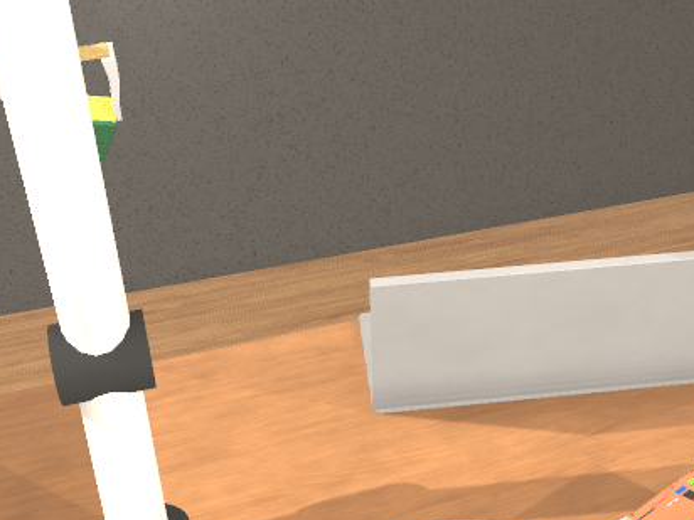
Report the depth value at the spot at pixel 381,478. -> approx. 67.6cm
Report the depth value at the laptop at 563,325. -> approx. 67.6cm
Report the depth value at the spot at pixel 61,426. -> approx. 80.5cm
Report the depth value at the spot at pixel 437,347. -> approx. 68.8cm
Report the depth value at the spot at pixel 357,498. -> approx. 65.2cm
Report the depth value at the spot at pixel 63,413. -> approx. 83.1cm
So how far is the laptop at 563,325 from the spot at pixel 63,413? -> approx. 50.4cm
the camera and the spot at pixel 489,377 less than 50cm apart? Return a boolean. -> false
